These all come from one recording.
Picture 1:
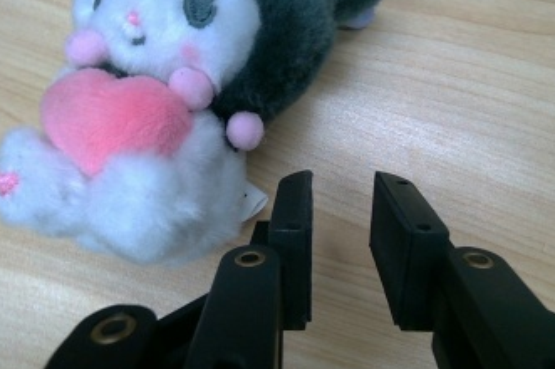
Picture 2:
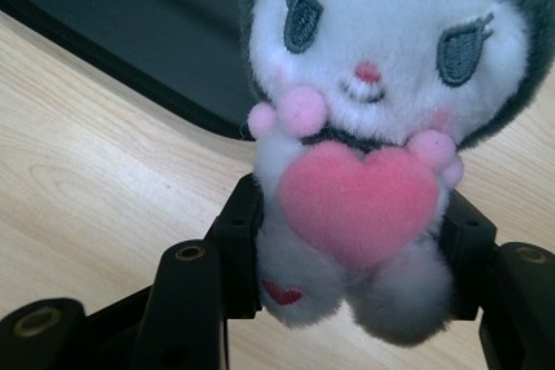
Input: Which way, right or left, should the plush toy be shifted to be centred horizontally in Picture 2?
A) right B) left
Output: B) left
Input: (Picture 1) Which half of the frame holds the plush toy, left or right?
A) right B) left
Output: B) left
